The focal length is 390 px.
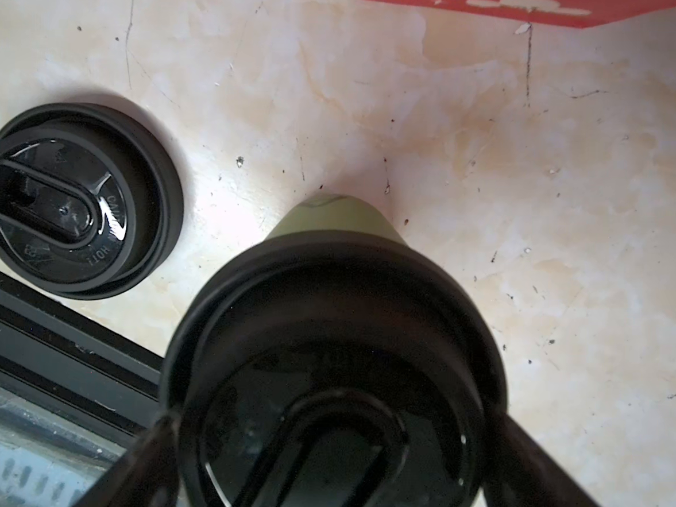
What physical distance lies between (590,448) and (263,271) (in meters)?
0.255

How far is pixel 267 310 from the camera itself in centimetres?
8.4

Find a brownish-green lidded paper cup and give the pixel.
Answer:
[332, 223]

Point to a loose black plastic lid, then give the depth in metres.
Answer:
[74,225], 0.173 metres

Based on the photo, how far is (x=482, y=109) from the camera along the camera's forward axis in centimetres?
18.1

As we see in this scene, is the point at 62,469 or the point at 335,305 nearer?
the point at 335,305

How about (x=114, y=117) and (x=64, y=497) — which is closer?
(x=114, y=117)

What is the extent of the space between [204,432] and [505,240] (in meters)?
0.171

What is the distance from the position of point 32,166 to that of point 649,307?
31.3 cm

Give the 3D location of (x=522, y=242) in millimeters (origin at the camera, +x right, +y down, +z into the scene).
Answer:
(96, -7, 204)

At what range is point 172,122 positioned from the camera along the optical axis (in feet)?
0.600

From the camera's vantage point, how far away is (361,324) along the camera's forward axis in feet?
0.259

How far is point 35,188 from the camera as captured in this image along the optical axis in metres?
0.169

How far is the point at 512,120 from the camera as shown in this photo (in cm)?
18.3

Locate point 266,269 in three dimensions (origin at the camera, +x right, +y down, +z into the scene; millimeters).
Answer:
(-17, 3, 90)

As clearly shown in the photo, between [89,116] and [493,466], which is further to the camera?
[89,116]

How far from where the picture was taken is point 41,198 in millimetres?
170

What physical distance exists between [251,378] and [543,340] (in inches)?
7.69

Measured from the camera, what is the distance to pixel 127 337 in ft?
0.736
